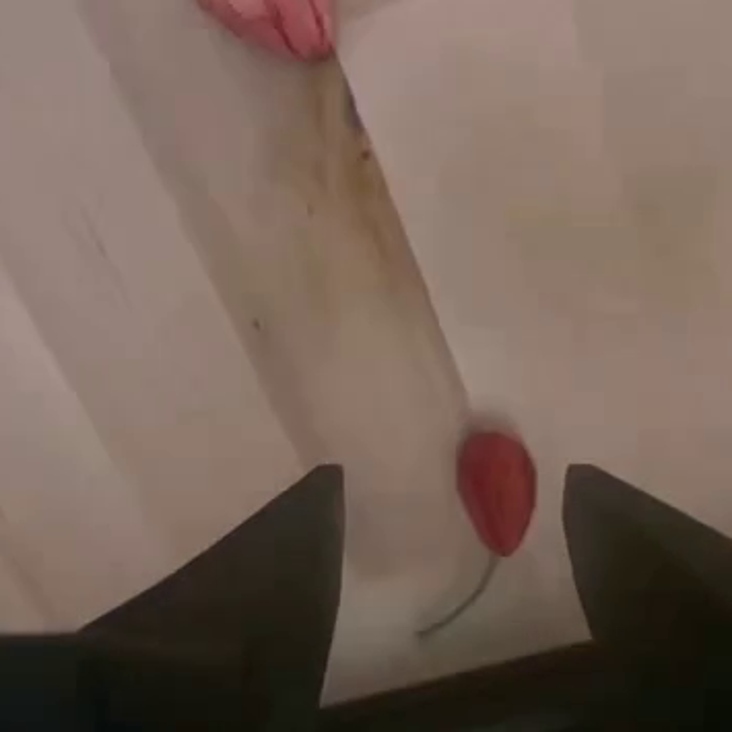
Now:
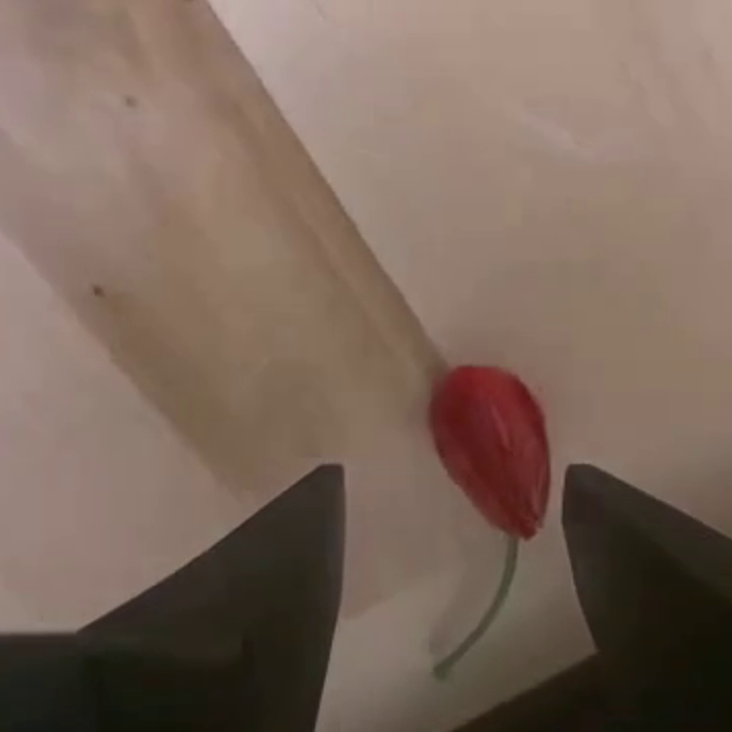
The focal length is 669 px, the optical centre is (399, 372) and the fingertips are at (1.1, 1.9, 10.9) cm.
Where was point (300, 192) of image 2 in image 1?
[406, 289]
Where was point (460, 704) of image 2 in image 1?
[430, 664]
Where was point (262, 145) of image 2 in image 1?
[387, 251]
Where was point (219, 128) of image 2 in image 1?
[362, 236]
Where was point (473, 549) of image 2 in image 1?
[466, 554]
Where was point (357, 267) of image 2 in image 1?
[434, 345]
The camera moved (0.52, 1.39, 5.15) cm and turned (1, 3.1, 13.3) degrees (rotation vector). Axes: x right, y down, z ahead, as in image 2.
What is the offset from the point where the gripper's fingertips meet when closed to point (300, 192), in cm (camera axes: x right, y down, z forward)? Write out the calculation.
Match in image 1: (406, 289)
Lens distortion: small
With the camera's turn undone = (406, 289) rotated by (-1, -3.1, -13.3) degrees = (352, 305)
Disparity in y = 305 − 192 = 113 px
Pixels from centre = 305 − 372 = -67 px
Depth = (focal length × move down − pixels from centre × move ahead) / disparity = (669 × 1.39 − (-67) × 5.15) / 113 = (929.91 − (-345.05)) / 113 = 1274.96 / 113 = 11.3 cm
Right of the camera = (x − centre x) × depth / focal length = (300 − 399) × 11.3 / 669 = -1.7 cm
Down from the camera = (y − centre y) × depth / focal length = (192 − 372) × 11.3 / 669 = -3.0 cm
Offset = (right, down, depth) − fingertips = (-1.7, -3.0, 11.3) − (1.1, 1.9, 10.9) = (-2.8, -4.9, 0.4) cm
Would the fingertips close on that exact spot? no
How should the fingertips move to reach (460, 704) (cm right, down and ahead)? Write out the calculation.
Match in image 1: (430, 664)
Lens distortion: small
With the camera's turn undone = (430, 664) rotated by (-1, -3.1, -13.3) degrees = (462, 666)
Disparity in y = 666 − 704 = -38 px
Pixels from centre = 666 − 372 = 294 px
Depth = (focal length × move down − pixels from centre × move ahead) / disparity = (669 × 1.39 − 294 × 5.15) / (-38) = (929.91 − 1514.1) / (-38) = -584.19 / (-38) = 15.4 cm
Right of the camera = (x − centre x) × depth / focal length = (460 − 399) × 15.4 / 669 = 1.4 cm
Down from the camera = (y − centre y) × depth / focal length = (704 − 372) × 15.4 / 669 = 7.6 cm
Offset = (right, down, depth) − fingertips = (1.4, 7.6, 15.4) − (1.1, 1.9, 10.9) = (0.3, 5.7, 4.5) cm
Would the fingertips close on that exact spot? no
